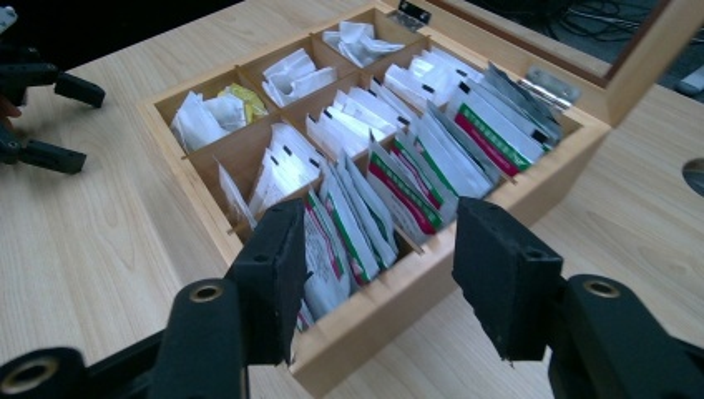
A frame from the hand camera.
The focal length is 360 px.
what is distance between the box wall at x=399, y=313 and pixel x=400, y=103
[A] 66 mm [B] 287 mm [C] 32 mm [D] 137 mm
D
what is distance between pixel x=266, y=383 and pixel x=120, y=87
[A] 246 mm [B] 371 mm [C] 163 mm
B
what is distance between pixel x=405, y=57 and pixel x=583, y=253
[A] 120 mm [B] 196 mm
B
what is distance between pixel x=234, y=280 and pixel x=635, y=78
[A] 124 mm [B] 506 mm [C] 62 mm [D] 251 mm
D
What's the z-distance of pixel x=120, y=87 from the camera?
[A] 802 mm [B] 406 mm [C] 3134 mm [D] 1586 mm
B
